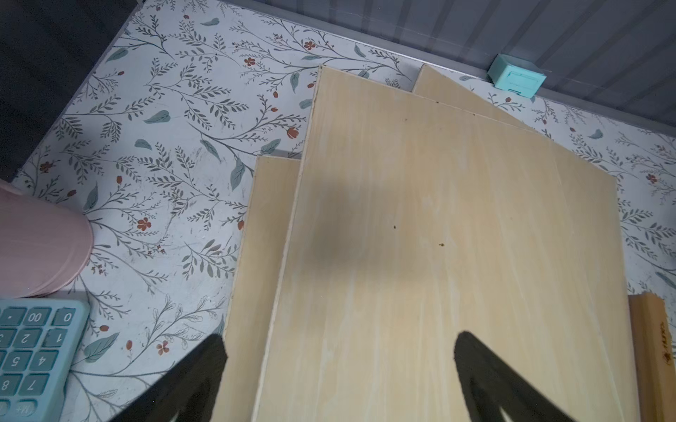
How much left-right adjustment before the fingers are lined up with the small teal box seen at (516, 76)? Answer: The side offset from the fingertips to the small teal box seen at (516, 76) works out to 25.9 centimeters to the right.
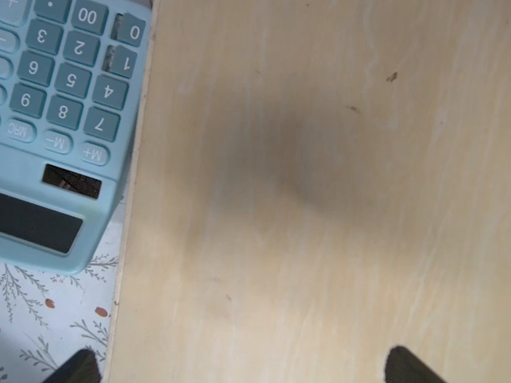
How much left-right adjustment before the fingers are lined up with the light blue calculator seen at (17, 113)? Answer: The side offset from the fingertips to the light blue calculator seen at (17, 113) works out to 12.4 centimeters to the left.
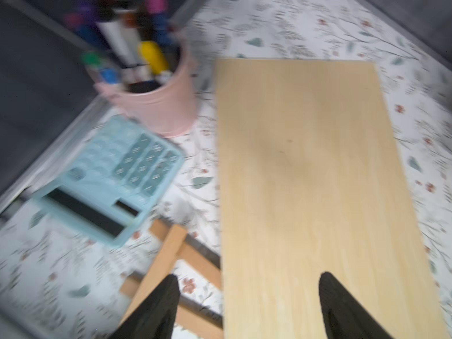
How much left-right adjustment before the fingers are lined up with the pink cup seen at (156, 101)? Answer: The side offset from the fingertips to the pink cup seen at (156, 101) works out to 9.6 centimeters to the left.
